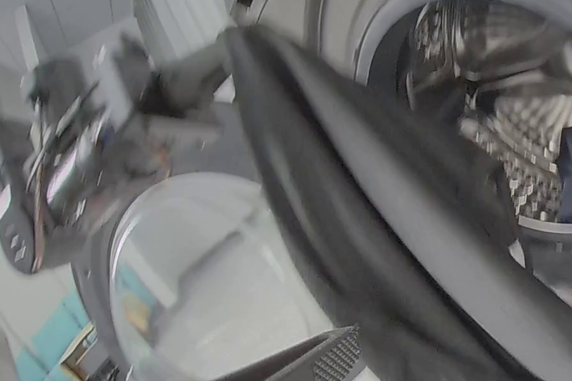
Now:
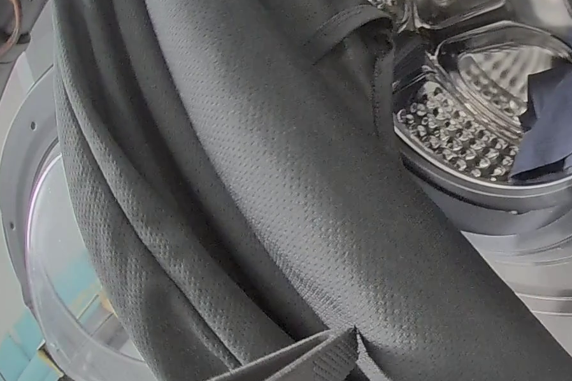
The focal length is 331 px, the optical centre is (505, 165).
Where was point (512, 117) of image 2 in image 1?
[544, 153]
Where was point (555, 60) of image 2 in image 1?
out of view
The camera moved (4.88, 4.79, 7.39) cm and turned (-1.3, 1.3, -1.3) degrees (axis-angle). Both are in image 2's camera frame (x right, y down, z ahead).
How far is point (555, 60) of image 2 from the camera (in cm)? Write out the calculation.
Match in image 1: out of view, so can't triangulate
Estimated depth ≈ 46.2 cm
